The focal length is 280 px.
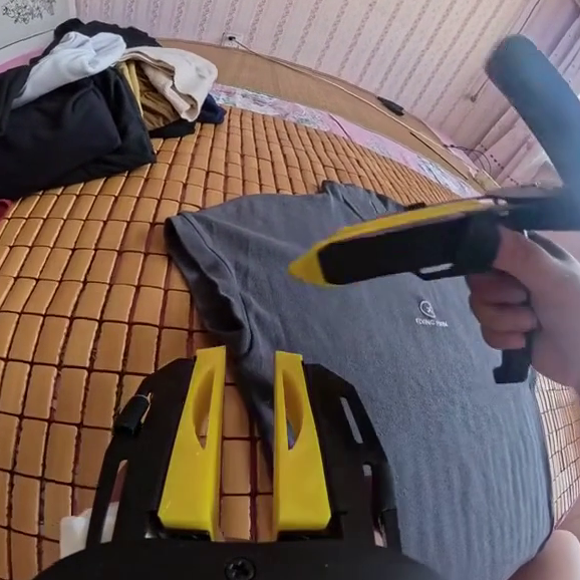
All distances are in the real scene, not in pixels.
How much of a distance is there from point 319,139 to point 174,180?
1.145 feet

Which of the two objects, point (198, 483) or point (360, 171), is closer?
point (198, 483)

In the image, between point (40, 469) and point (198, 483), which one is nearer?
point (198, 483)

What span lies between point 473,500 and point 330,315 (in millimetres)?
239

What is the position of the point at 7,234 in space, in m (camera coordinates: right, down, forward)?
(-0.262, -0.072, 0.185)

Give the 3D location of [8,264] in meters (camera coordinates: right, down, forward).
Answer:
(-0.239, -0.038, 0.170)

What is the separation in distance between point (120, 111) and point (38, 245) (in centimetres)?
17.6

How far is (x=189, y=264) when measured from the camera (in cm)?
23.2

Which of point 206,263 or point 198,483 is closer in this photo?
point 198,483

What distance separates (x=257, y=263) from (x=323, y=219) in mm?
129

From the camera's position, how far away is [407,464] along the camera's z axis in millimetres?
199

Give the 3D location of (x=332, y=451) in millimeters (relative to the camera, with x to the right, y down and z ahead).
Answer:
(13, 45, 71)

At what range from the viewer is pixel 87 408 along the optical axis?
0.136 meters

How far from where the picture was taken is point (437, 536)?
167 millimetres

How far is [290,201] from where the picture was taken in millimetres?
345

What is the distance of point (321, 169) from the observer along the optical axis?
1.468 feet

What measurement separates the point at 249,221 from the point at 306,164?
8.12 inches

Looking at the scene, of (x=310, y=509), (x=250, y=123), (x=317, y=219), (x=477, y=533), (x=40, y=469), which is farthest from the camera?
(x=250, y=123)

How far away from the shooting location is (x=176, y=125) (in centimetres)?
35.1

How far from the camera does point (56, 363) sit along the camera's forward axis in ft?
0.470

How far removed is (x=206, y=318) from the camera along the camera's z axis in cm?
20.7

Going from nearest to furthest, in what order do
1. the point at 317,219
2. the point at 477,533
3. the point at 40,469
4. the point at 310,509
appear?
the point at 310,509
the point at 40,469
the point at 477,533
the point at 317,219

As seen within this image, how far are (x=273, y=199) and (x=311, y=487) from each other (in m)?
0.316
